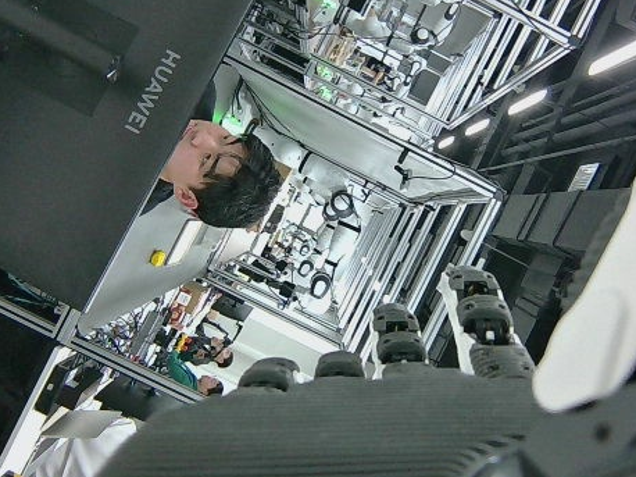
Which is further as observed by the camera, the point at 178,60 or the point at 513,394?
the point at 178,60

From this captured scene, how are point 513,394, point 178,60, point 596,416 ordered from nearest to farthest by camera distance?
point 596,416
point 513,394
point 178,60

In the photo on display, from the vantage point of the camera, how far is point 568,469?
73 millimetres

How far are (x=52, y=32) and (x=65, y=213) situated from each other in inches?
8.12

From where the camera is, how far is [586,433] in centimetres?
7.5

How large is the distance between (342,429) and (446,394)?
0.062 ft

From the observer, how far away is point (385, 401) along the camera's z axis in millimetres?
99

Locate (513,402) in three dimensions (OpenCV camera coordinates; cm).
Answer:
(2.9, 2.5, 9.7)

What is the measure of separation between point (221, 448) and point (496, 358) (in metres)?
0.118

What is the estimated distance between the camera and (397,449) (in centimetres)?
8.7

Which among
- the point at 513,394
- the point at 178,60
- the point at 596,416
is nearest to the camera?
the point at 596,416

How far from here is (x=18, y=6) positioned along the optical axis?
69.0 cm

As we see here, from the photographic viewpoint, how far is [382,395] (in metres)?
0.102

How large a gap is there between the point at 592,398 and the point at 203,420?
53 millimetres

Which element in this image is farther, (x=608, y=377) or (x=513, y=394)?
(x=513, y=394)

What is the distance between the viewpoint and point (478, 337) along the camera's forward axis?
0.205 meters

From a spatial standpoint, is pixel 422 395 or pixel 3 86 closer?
pixel 422 395

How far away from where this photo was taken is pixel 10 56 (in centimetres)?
78.1

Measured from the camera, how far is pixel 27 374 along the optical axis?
246.4cm

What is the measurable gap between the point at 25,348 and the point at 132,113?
199.2 cm

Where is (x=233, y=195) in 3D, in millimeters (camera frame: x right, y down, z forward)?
(-153, -79, 1188)

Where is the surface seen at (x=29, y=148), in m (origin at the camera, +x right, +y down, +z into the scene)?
(-0.340, -0.107, 0.777)

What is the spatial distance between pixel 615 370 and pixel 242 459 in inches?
1.93
